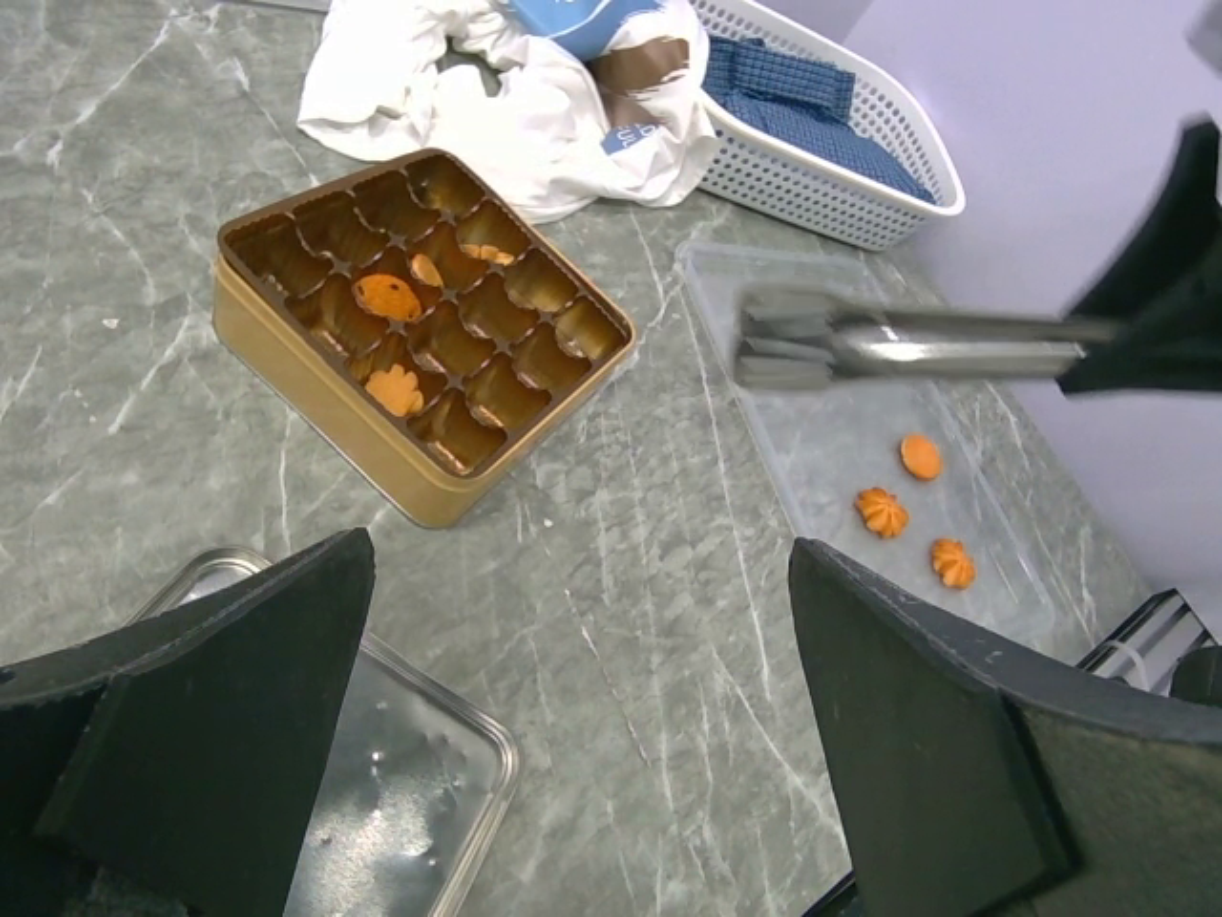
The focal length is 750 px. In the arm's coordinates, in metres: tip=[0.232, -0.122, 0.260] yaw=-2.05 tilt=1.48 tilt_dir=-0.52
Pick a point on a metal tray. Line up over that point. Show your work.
Metal tray: at (417, 788)
Spot straight below the gripper: (351, 778)
Error right in the picture: about 0.031 m
Error up in the picture: about -0.001 m
Picture right, in the arm's axes = (cos(yaw), sin(yaw)) = (cos(-2.05), sin(-2.05)) = (-0.461, -0.887)
Picture up, in the arm's axes = (-sin(yaw), cos(yaw)) = (0.887, -0.461)
Move = error right * picture right + error up * picture up = 0.031 * (-0.461, -0.887) + (-0.001) * (0.887, -0.461) = (-0.015, -0.027) m
New position = tip + move = (0.232, -0.122) + (-0.015, -0.027) = (0.217, -0.149) m
Distance to move = sqrt((-0.015)^2 + (-0.027)^2) = 0.031 m
Lined up before the move (within 0.02 m)? 0.031 >= 0.02, so no
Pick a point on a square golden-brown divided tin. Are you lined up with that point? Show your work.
Square golden-brown divided tin: at (510, 339)
Spot straight below the gripper: (351, 778)
Error right in the picture: about 0.039 m
Error up in the picture: about 0.250 m
Picture right, in the arm's axes = (cos(yaw), sin(yaw)) = (cos(-2.05), sin(-2.05)) = (-0.461, -0.887)
Picture up, in the arm's axes = (-sin(yaw), cos(yaw)) = (0.887, -0.461)
Move = error right * picture right + error up * picture up = 0.039 * (-0.461, -0.887) + 0.250 * (0.887, -0.461) = (0.204, -0.150) m
New position = tip + move = (0.232, -0.122) + (0.204, -0.150) = (0.436, -0.272) m
Distance to move = sqrt(0.204^2 + (-0.150)^2) = 0.253 m
Lined up (within 0.02 m)? 0.253 >= 0.02, so no
